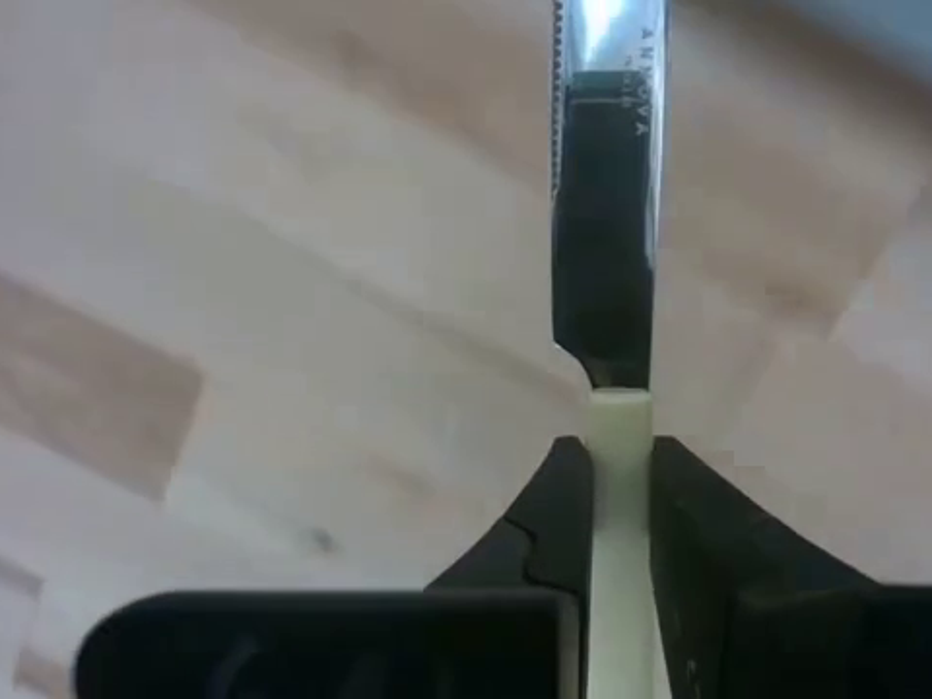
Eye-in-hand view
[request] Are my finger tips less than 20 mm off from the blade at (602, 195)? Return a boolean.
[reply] false
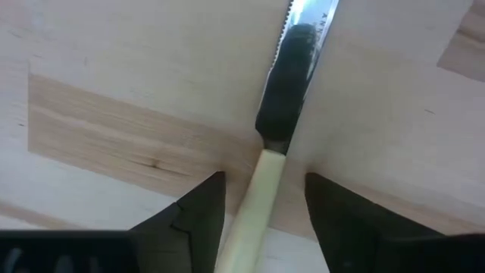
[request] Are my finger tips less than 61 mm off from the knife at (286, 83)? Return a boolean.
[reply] true
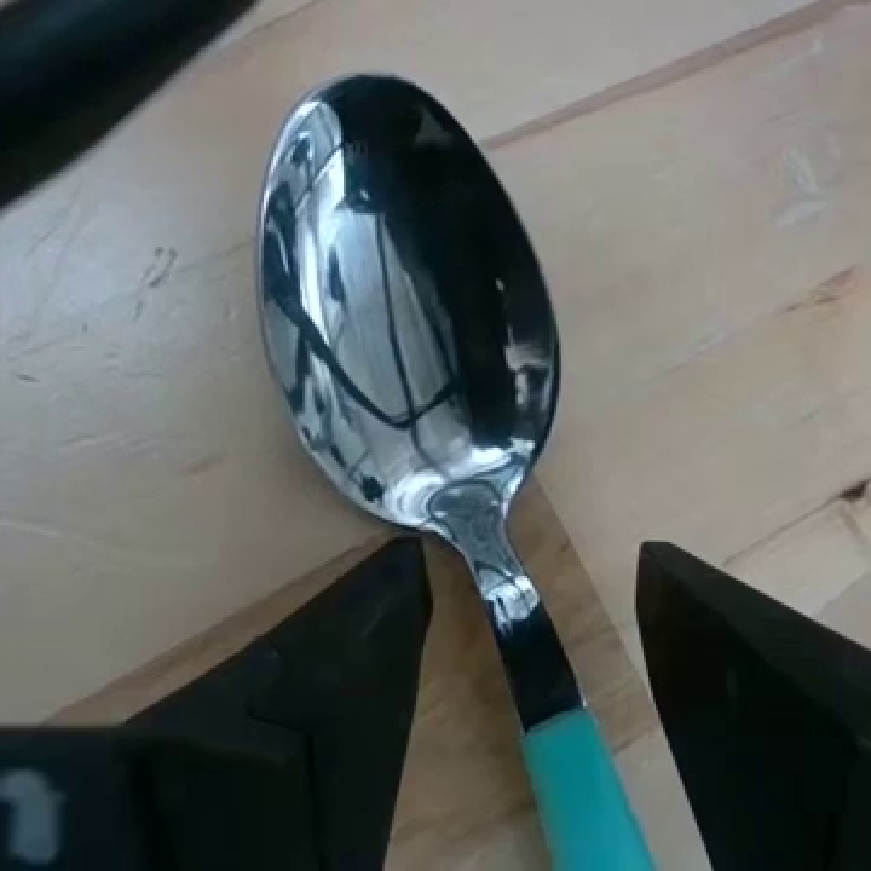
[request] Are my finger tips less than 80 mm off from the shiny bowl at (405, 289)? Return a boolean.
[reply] true
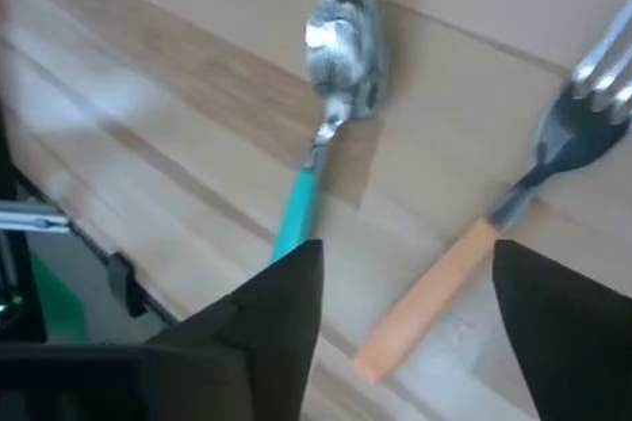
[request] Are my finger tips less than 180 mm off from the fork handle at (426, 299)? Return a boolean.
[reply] true
